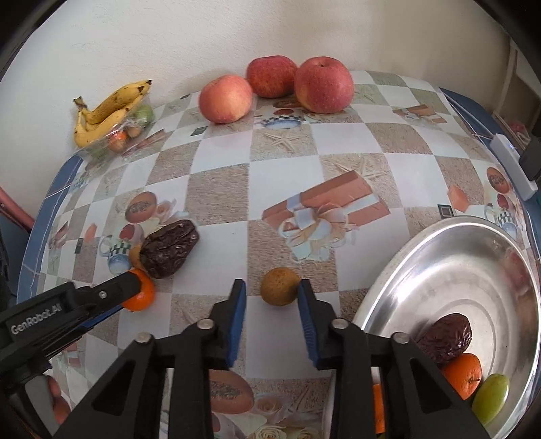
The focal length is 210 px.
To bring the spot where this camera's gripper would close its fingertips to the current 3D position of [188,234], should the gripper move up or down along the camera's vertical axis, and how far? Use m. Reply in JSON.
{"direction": "up", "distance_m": 0.035}

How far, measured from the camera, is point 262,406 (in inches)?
4.12

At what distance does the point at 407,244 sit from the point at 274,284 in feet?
0.282

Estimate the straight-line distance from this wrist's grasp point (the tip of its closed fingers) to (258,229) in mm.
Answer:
51

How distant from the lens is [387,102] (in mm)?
225

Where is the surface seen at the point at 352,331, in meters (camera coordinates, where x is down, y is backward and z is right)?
(0.040, -0.072, 0.033)

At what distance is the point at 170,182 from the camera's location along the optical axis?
8.04 inches

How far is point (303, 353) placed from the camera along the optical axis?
0.119 metres

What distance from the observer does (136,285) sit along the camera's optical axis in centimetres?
13.0

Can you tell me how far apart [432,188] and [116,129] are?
43.1cm

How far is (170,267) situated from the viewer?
0.470ft

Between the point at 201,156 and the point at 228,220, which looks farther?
the point at 201,156

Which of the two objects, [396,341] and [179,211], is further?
[179,211]

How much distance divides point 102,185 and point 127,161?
0.058 meters

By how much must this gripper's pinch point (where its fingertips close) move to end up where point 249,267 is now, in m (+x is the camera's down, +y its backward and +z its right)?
(-0.010, -0.022, -0.016)

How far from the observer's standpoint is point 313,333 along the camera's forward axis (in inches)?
3.03

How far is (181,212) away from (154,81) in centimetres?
33.6

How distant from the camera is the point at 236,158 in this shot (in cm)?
19.7

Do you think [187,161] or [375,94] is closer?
[187,161]

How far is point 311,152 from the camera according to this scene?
18.3 centimetres

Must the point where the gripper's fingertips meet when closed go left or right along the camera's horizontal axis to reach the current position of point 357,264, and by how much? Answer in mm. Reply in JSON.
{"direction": "right", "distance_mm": 61}

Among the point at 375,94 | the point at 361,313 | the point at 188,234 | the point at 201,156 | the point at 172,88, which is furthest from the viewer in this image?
the point at 172,88

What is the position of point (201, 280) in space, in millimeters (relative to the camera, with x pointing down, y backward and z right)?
(38, -154, -54)

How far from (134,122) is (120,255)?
0.774 feet

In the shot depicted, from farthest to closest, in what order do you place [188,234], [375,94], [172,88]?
[172,88] → [375,94] → [188,234]

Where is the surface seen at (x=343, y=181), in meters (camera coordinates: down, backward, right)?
(-0.043, -0.164, 0.062)

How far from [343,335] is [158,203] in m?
0.206
